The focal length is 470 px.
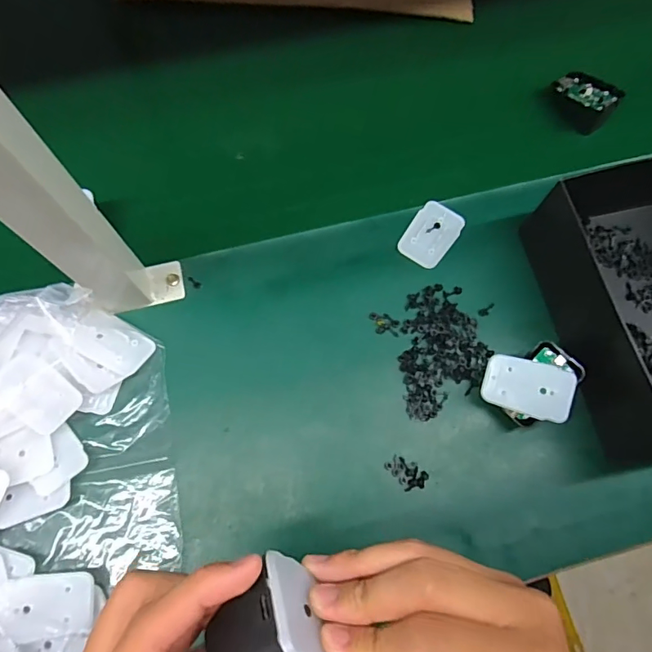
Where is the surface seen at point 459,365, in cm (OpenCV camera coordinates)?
(12.0, 3.6, 42.4)

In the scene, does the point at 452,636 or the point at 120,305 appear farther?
the point at 120,305

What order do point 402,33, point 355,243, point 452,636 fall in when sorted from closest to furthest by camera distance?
point 452,636 → point 355,243 → point 402,33

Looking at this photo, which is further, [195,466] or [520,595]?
[195,466]

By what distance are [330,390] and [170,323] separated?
0.160m

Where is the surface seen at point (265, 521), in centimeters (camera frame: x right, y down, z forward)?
(-5.0, 16.0, 38.5)

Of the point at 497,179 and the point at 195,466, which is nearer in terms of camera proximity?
the point at 195,466

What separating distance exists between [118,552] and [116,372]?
14.4 centimetres

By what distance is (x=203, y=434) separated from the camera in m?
0.405

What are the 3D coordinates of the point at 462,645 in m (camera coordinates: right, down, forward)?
(0.051, 0.120, 0.177)

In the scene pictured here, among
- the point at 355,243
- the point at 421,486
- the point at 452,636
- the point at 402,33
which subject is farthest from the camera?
the point at 402,33

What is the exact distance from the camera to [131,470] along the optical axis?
395 millimetres

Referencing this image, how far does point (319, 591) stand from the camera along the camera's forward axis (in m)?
0.202

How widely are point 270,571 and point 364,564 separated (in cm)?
4.7

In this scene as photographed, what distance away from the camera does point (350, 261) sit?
455 mm

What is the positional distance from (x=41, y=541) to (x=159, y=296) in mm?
221

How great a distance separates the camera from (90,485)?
1.282 feet

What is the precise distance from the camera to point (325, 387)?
0.421 m

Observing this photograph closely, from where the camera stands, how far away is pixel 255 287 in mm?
448

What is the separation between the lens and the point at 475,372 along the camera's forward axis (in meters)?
0.422

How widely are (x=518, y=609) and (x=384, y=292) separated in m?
0.296

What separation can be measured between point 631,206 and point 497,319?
18.8 centimetres

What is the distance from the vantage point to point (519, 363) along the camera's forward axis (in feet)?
1.294
